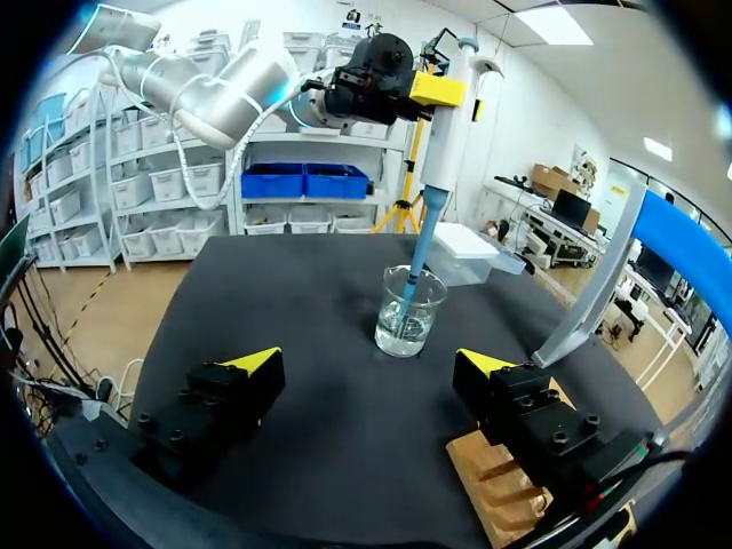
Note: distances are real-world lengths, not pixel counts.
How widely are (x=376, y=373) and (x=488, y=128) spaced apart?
280.5cm

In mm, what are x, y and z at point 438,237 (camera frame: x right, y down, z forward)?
(114, -52, 394)

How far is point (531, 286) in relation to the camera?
422mm

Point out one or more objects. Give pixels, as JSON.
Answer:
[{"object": "pale wooden block", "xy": [504, 479]}]

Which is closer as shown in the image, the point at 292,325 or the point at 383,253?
the point at 292,325

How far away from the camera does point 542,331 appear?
30.6 centimetres

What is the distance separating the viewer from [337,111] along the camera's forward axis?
0.780 feet

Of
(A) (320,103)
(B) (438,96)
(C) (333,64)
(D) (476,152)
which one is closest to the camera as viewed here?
(B) (438,96)

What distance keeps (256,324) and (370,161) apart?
2044 millimetres

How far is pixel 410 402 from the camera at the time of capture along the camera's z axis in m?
0.204

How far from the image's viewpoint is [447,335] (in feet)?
0.944

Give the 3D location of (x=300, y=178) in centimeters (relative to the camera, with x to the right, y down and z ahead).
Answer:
(-44.1, -55.7, 139.3)

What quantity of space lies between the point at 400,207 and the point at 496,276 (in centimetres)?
127.3

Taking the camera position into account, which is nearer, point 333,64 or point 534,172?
point 333,64

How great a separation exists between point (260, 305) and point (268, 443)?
0.181 meters

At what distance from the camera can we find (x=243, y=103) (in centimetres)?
22.9

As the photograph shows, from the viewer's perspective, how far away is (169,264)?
1.481m

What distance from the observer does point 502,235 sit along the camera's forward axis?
157.7cm
